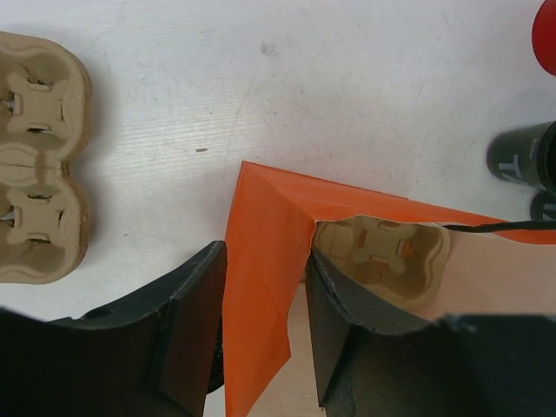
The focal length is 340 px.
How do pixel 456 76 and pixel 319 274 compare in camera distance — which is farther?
pixel 456 76

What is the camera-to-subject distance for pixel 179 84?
1.172ft

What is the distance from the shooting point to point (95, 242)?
0.367 metres

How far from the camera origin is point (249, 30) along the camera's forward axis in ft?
1.184

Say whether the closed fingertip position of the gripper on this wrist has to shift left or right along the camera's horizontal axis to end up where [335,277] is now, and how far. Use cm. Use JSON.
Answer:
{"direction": "right", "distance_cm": 2.3}

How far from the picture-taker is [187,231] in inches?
15.06

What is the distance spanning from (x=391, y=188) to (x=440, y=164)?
0.230ft

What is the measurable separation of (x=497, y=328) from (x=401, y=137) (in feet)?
1.346

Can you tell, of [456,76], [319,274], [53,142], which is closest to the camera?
[319,274]

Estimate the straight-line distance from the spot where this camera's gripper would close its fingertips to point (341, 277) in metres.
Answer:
0.054

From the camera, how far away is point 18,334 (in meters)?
0.037

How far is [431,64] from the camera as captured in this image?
40.0cm

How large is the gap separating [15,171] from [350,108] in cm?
33.6

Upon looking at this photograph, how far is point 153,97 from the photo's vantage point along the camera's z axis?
355 mm

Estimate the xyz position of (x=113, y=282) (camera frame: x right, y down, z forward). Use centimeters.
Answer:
(-18.1, 7.8, 37.7)

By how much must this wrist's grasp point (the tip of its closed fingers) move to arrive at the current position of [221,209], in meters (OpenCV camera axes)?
(-0.056, -0.020, 0.237)

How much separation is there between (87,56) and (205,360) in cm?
34.7

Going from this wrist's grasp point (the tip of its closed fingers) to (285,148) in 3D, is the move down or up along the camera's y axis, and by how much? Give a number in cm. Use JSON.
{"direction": "up", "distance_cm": 9.0}

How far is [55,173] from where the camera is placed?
0.297m

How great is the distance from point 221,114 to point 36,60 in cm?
16.7

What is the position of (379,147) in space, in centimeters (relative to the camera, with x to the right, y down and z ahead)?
(12.2, -7.7, 40.6)

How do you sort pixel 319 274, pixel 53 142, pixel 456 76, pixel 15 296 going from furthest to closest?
pixel 456 76
pixel 15 296
pixel 53 142
pixel 319 274

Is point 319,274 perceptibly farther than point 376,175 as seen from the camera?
No

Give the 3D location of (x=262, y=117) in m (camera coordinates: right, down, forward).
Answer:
(-0.015, -0.105, 0.377)

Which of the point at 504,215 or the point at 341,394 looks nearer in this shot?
the point at 341,394

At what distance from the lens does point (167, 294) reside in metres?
0.088

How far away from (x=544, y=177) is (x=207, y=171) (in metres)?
0.351
